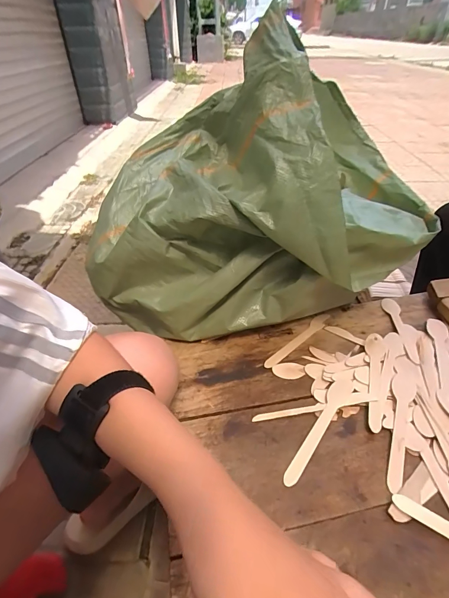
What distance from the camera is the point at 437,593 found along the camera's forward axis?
11.27 inches

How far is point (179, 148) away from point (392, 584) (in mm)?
612

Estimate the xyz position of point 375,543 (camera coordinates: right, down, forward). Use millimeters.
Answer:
(141, 228, 315)

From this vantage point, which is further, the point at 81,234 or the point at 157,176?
the point at 81,234

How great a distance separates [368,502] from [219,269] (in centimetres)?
32.8

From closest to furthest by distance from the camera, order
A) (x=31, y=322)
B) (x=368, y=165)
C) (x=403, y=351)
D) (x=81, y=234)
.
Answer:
1. (x=31, y=322)
2. (x=403, y=351)
3. (x=368, y=165)
4. (x=81, y=234)

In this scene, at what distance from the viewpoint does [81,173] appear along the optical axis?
2248 millimetres

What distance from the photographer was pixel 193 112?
553 mm

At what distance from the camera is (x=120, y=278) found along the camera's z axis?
504mm

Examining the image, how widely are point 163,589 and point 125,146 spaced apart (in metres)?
2.68

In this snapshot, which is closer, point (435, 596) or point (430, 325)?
point (435, 596)

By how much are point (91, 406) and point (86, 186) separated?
2.12 meters

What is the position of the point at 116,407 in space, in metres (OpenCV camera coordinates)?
(-0.079, 0.080, 0.251)

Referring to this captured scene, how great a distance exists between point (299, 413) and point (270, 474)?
0.278 feet

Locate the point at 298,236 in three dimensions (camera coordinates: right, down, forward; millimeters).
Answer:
(91, -76, 410)

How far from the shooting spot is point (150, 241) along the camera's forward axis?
18.46 inches

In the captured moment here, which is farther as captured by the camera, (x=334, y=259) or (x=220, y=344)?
(x=220, y=344)

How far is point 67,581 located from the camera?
2.032ft

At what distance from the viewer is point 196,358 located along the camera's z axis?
0.50m

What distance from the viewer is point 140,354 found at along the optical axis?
36.4cm

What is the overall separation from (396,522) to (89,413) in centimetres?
30.6

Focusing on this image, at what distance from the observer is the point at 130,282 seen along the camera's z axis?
50.9 centimetres

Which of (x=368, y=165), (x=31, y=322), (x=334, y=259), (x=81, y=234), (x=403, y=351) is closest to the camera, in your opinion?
(x=31, y=322)
